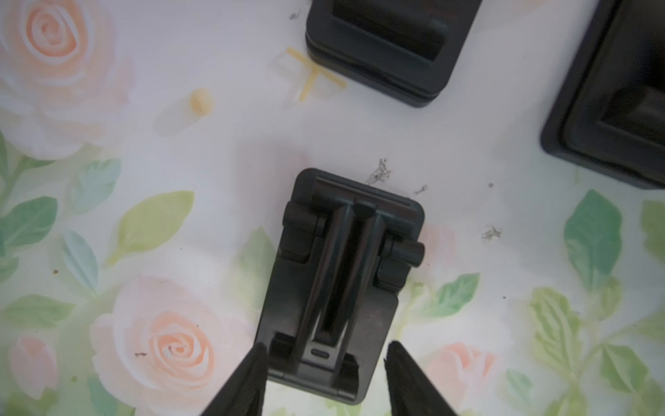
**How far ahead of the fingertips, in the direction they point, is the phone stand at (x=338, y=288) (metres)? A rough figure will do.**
0.02 m

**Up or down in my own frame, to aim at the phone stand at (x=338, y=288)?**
up

